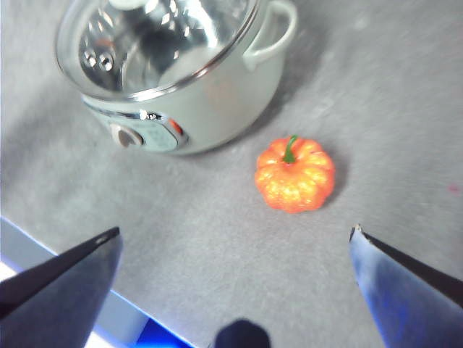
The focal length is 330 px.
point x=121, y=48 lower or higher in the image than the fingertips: Higher
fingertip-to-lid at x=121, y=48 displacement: Left by 15.7 cm, up by 6.8 cm, forward by 36.1 cm
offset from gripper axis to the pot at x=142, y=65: Left by 13.4 cm, up by 4.6 cm
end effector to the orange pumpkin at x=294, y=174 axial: 18.6 cm
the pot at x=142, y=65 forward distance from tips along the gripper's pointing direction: 37.4 cm
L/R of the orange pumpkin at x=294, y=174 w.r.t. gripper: Right
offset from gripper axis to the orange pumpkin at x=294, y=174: Right by 5.8 cm, down by 4.6 cm
